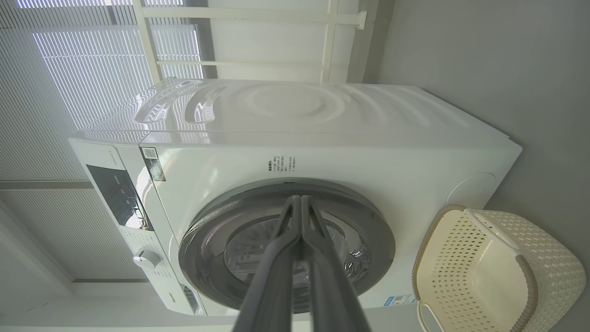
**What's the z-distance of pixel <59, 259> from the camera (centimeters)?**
172.9 centimeters.

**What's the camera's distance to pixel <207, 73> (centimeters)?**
110.2 centimeters.

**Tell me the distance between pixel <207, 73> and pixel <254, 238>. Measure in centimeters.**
93.5 centimeters.

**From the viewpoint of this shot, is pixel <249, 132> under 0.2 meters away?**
No.

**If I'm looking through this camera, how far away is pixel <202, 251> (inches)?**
17.5 inches.

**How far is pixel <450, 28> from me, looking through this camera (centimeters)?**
59.7 centimeters.

